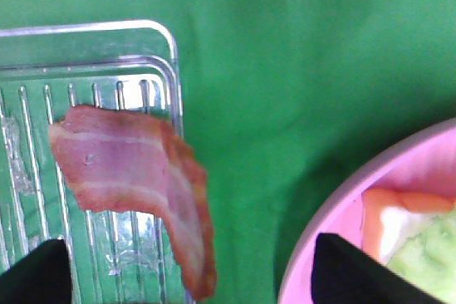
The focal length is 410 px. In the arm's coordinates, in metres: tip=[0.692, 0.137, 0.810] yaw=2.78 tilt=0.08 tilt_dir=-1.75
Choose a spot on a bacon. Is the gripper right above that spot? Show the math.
Bacon: pixel (122, 160)
Where the gripper would land: (188, 264)
Error right in the image ≈ -0.030 m
Error up in the image ≈ 0.010 m
Image right, in the arm's axes = (cos(yaw), sin(yaw)) = (cos(2.78), sin(2.78)) = (-0.935, 0.354)
Image up, in the arm's axes = (-sin(yaw), cos(yaw)) = (-0.354, -0.935)
Move = error right × image right + error up × image up = -0.030 × (-0.935, 0.354) + 0.010 × (-0.354, -0.935) = (0.025, -0.020) m
New position = tip + move = (0.692, 0.137) + (0.025, -0.020) = (0.717, 0.117) m
Length of the move = √(0.025² + (-0.020)²) = 0.032 m
Lined up (within 0.02 m)? 0.032 ≥ 0.02, so no
